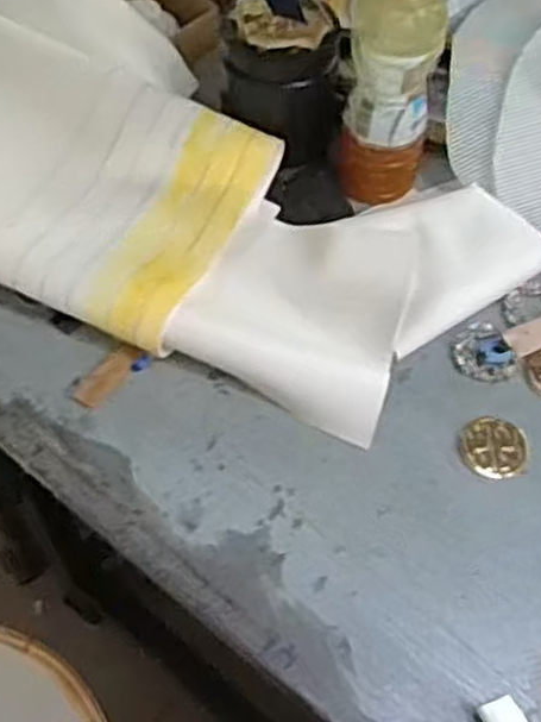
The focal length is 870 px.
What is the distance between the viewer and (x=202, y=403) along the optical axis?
60.2 centimetres

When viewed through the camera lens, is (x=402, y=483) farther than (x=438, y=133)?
No

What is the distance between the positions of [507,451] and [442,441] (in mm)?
43

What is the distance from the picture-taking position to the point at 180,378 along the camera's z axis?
612 millimetres

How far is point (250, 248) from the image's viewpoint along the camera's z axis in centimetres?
64.3

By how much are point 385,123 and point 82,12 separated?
27.8 centimetres

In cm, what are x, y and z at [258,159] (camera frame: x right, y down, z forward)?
(-0.9, -15.7, 67.6)

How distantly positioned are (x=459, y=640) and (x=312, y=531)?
11.1 centimetres

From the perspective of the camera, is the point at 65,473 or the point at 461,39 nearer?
the point at 65,473

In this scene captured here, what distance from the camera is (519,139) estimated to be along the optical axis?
68.5 cm

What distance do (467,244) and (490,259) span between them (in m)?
0.020

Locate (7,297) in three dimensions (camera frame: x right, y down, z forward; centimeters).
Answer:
(-19.2, -4.6, 64.3)

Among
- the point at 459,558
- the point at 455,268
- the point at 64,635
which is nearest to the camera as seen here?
the point at 459,558

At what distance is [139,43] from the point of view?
0.732 m

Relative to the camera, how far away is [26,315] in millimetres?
633

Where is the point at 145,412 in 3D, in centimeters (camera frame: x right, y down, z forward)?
(-8.5, 3.5, 59.7)

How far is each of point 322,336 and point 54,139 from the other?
0.845 feet

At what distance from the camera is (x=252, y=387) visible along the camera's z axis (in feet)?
1.970

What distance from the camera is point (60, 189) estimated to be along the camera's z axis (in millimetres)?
653

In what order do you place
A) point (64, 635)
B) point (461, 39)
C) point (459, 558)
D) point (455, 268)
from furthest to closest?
point (64, 635) → point (461, 39) → point (455, 268) → point (459, 558)

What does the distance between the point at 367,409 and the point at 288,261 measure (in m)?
0.134

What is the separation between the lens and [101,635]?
3.909ft

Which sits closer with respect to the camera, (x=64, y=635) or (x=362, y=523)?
(x=362, y=523)
